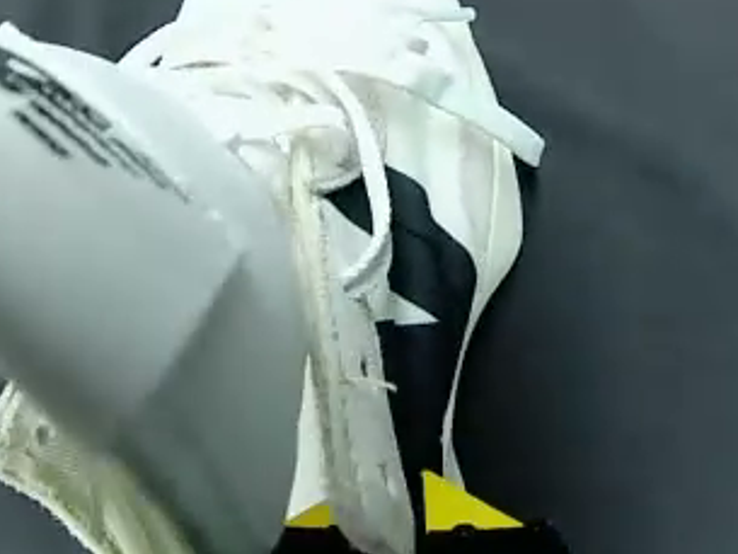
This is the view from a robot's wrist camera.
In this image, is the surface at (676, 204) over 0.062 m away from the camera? yes
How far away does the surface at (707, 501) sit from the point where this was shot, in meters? 0.14
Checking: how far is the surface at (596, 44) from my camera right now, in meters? 0.16
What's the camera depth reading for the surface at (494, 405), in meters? 0.16
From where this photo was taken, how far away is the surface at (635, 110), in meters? 0.16
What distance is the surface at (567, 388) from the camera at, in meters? 0.16
